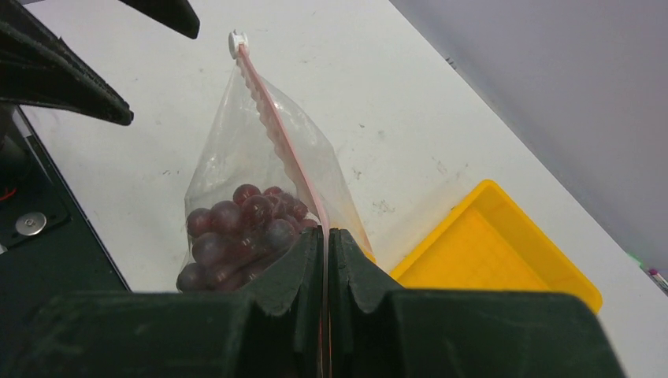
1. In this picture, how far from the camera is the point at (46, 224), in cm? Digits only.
40.9
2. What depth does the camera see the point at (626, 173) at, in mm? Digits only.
604
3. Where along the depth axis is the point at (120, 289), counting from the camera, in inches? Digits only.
15.9
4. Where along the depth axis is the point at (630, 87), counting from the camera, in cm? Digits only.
53.9
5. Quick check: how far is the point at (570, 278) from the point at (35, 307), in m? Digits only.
0.712
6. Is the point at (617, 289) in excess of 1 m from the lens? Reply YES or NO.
NO.
